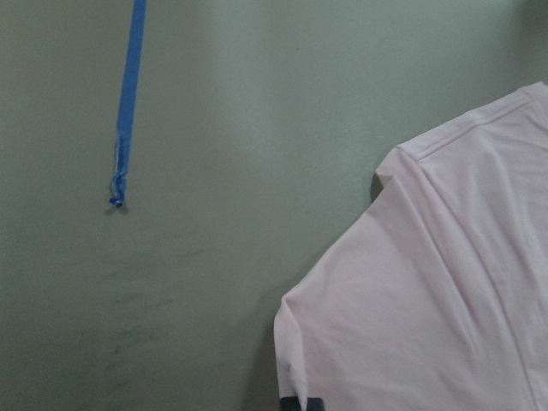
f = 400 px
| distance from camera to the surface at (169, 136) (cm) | 25.5 |
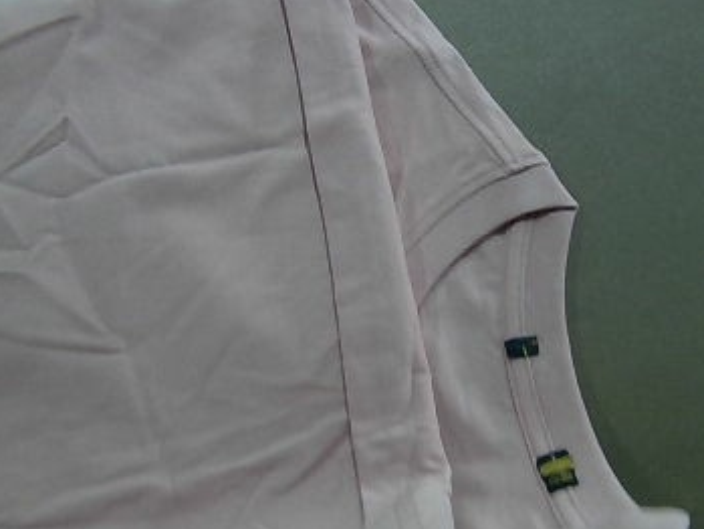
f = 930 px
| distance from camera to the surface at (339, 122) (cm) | 37.3 |
